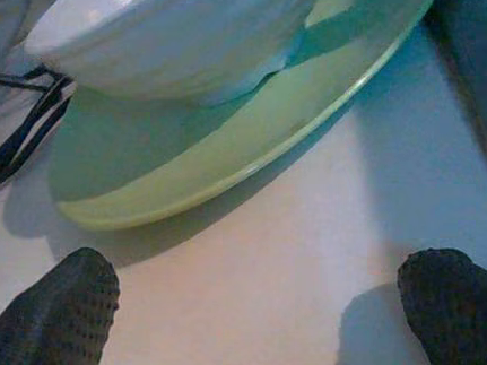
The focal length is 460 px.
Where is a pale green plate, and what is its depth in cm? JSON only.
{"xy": [133, 164], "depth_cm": 20.2}
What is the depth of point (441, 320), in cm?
8.2
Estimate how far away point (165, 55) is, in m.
0.15
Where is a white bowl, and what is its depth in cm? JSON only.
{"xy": [191, 34], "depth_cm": 14.7}
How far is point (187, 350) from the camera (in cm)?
13.1
